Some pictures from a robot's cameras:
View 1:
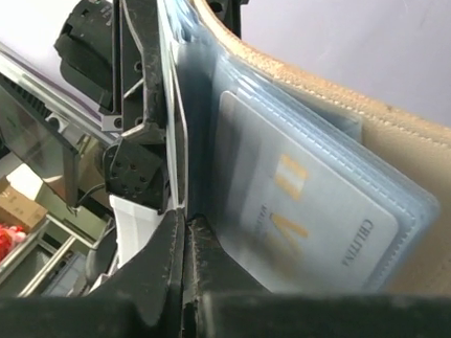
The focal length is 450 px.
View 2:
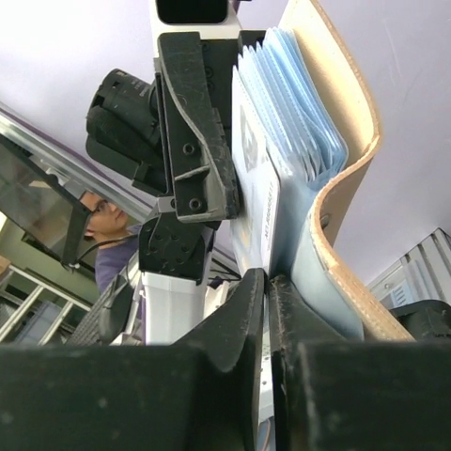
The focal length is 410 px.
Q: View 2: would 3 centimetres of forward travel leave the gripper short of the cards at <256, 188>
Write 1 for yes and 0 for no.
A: 0
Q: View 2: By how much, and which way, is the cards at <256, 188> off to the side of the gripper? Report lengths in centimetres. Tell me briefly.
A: For the cards at <256, 188>: 0.3 centimetres left.
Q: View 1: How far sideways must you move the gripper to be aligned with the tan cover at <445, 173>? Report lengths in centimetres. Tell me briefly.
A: Roughly 5.4 centimetres right.
